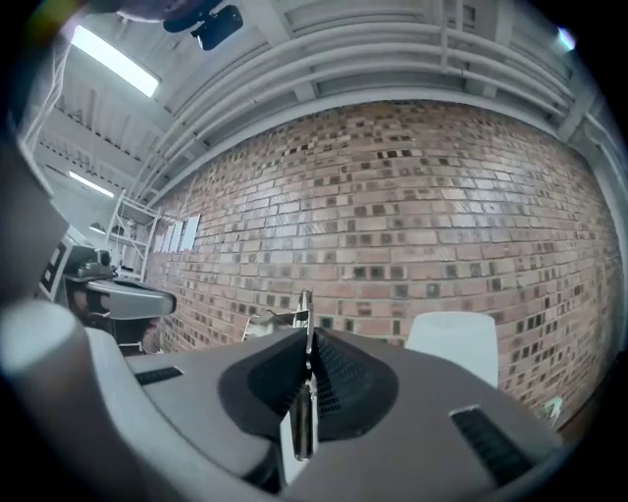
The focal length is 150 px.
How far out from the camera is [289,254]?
602mm

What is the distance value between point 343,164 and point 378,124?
36.7cm

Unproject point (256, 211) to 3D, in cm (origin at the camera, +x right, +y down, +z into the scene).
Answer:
(-29.8, -20.1, 73.8)

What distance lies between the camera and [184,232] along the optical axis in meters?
0.991

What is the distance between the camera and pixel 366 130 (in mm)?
642

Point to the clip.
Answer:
(306, 312)

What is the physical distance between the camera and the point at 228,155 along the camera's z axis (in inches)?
42.56

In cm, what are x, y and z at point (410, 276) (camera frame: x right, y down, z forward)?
(31.9, 8.8, 42.6)

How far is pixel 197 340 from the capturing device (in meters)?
0.665

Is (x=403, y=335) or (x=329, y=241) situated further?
(x=329, y=241)

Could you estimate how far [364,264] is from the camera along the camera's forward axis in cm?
49.0

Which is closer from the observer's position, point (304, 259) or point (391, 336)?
point (391, 336)

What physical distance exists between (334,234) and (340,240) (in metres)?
0.037

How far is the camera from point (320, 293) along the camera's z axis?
51.7cm

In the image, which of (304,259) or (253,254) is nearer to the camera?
(304,259)

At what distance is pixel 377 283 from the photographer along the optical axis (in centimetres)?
45.9

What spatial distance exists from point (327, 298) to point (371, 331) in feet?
0.612

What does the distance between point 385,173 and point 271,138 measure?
0.853m
